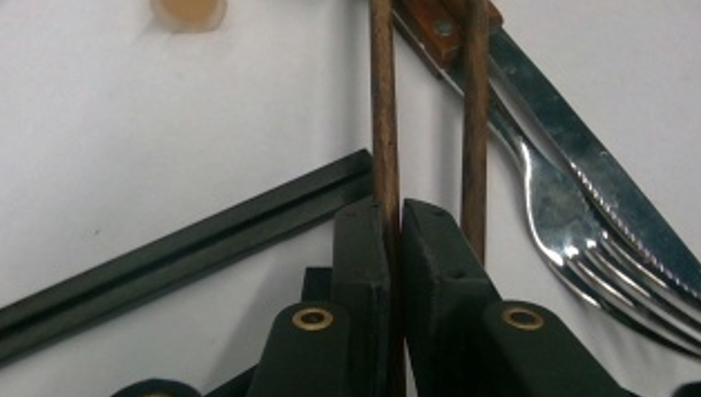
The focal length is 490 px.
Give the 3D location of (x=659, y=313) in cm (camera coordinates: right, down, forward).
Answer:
(7.7, 2.9, 12.0)

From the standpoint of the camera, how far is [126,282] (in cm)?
10.9

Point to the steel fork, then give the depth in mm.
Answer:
(594, 266), 125 mm

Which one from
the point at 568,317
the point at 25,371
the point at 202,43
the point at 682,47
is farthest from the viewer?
the point at 682,47

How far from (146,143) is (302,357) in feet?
0.307

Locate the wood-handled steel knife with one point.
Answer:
[588, 177]

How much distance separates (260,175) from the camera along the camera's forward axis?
13.0cm

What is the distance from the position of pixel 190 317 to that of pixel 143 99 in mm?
65

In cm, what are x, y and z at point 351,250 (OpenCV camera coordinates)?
(0.0, 0.9, 8.3)

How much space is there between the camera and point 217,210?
12.4 cm

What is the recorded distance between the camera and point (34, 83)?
135 millimetres

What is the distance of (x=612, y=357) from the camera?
11.7 centimetres

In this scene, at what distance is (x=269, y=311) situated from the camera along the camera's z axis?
11.4 cm

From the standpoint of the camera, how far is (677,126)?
158 mm

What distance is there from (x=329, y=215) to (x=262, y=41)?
64mm

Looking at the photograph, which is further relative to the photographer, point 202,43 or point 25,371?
point 202,43

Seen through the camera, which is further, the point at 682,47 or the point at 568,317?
the point at 682,47

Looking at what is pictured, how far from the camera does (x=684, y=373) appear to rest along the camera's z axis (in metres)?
0.118

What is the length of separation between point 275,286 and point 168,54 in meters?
0.079
